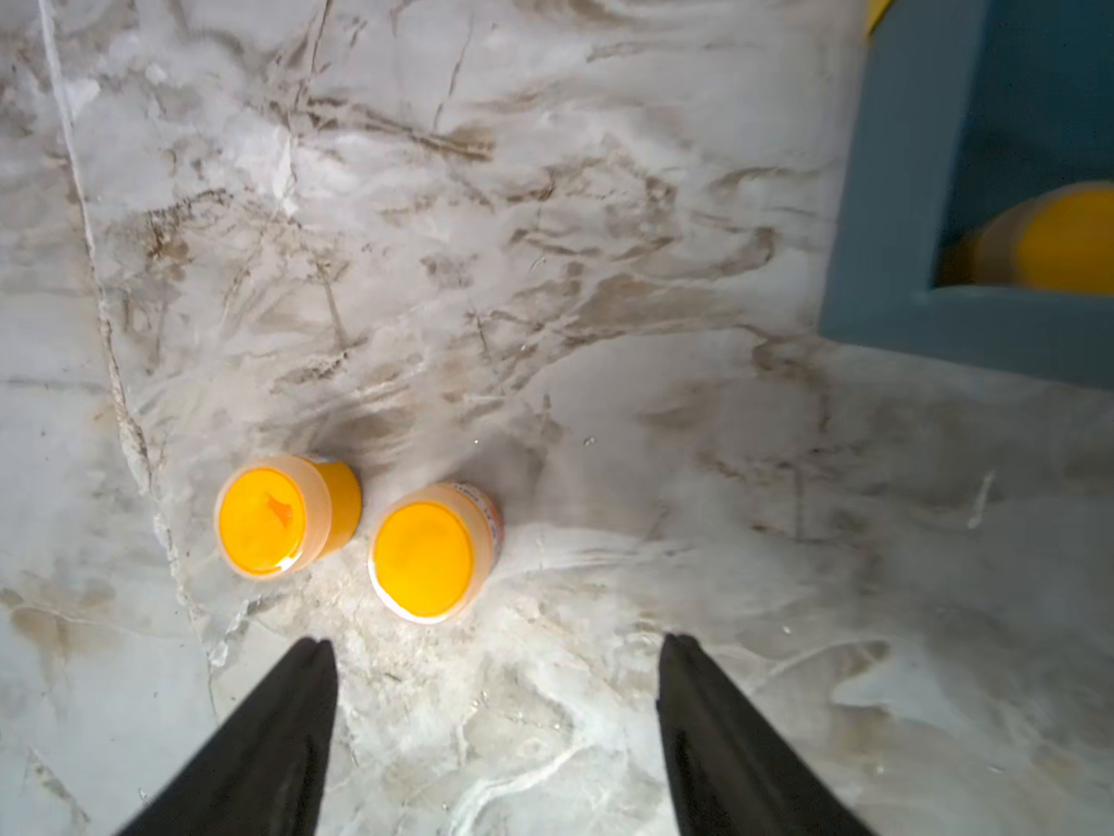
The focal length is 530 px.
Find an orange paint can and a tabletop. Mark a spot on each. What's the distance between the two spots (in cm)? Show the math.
Orange paint can: at (424, 555), depth ≈ 14.5 cm
Tabletop: at (0, 262), depth ≈ 23.0 cm
Offset across the image ≈ 21.7 cm
Depth offset = 23.0 − 14.5 = 8.5 cm
Distance = √(offset across the image² + depth offset²) = √(21.7² + 8.5²) = 23.3 cm
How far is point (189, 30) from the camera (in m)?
0.22
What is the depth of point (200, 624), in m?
0.20
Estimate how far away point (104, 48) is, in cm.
23.0
